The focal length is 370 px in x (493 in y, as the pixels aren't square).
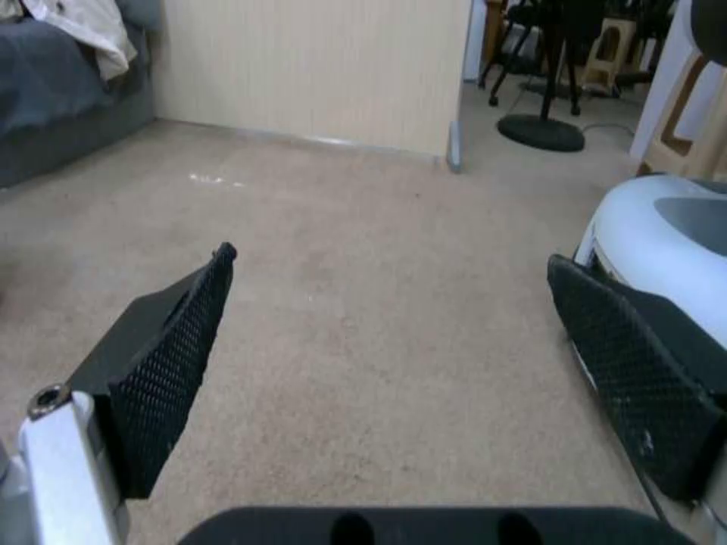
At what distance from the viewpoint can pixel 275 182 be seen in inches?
42.75

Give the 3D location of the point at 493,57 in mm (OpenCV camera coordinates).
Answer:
(934, -1175, 2667)

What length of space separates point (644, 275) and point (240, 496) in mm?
529

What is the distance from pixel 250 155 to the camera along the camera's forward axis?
1236 mm

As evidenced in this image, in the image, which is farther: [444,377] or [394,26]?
[394,26]

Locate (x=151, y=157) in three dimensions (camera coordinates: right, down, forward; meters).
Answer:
(-0.672, -0.278, 1.164)

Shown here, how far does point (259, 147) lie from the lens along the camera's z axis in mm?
1292

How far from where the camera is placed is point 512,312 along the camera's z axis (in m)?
0.705

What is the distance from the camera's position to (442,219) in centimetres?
98.5

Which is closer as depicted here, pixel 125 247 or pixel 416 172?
pixel 125 247

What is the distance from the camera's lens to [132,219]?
0.873 metres

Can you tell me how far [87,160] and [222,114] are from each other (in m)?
0.468

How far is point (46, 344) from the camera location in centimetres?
56.2

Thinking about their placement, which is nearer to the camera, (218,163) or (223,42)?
(218,163)

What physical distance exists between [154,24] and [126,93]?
0.696ft

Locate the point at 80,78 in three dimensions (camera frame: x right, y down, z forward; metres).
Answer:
(-0.809, -0.419, 1.046)

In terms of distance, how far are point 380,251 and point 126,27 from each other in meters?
1.076

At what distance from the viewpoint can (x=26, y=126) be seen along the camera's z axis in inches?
36.28

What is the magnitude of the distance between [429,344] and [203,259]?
1.622 ft

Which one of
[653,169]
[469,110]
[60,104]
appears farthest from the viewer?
[469,110]

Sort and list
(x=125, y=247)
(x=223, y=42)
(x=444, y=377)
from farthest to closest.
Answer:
(x=223, y=42) → (x=125, y=247) → (x=444, y=377)

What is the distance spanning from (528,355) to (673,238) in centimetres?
23.8

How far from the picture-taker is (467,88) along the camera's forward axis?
2399 mm
